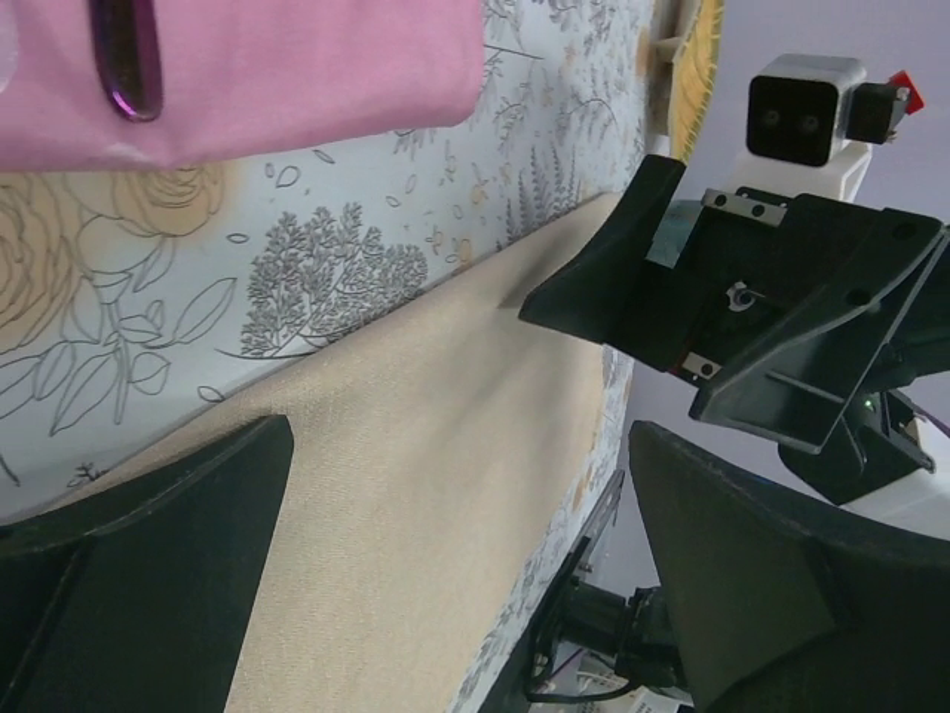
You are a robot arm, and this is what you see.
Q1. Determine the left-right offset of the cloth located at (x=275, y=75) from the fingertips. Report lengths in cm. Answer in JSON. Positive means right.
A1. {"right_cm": -3.9}

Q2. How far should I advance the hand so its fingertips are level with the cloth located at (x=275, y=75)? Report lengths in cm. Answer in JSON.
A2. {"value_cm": 4.4}

